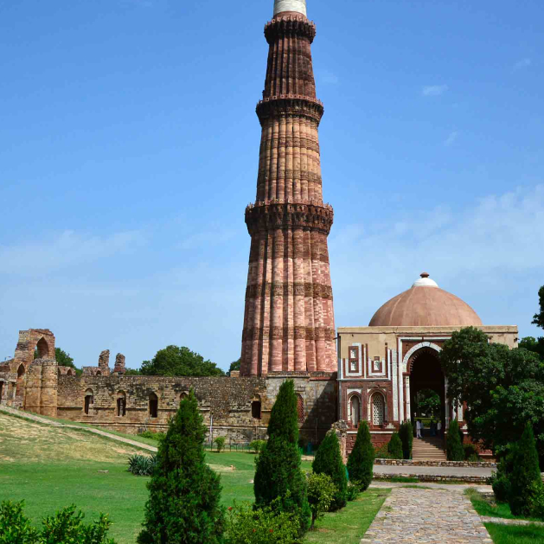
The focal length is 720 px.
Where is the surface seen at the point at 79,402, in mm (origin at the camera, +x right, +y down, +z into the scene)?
(-9747, 6593, 37323)

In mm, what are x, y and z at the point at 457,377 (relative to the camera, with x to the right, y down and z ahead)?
(6899, 3909, 26841)

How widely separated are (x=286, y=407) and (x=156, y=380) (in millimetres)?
26017

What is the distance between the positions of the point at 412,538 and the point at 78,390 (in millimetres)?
28764

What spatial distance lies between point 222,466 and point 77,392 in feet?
52.7

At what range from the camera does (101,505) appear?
44.7 feet

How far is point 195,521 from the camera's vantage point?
7.65m

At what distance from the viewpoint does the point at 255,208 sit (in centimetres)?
3866

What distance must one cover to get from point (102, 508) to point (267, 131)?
29.5 metres

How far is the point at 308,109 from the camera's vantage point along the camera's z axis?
39813 millimetres

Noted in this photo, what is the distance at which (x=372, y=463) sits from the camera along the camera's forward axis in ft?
61.3

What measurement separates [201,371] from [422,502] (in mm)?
48112

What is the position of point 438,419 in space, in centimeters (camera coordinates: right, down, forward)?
(1058, 940, 4622)

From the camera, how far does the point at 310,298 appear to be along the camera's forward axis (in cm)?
3779

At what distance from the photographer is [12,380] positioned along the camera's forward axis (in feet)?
118

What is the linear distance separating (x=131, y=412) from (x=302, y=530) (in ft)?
87.9

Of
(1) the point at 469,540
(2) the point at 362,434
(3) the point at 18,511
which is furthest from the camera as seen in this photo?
(2) the point at 362,434

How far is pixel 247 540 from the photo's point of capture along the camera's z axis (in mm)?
8671

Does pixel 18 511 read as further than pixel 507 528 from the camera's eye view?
No

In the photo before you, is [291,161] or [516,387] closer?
[516,387]

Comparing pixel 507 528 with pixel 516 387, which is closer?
pixel 507 528

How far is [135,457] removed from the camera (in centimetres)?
2091

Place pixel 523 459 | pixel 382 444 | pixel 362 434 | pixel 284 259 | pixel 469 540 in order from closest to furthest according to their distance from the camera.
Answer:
pixel 469 540
pixel 523 459
pixel 362 434
pixel 382 444
pixel 284 259
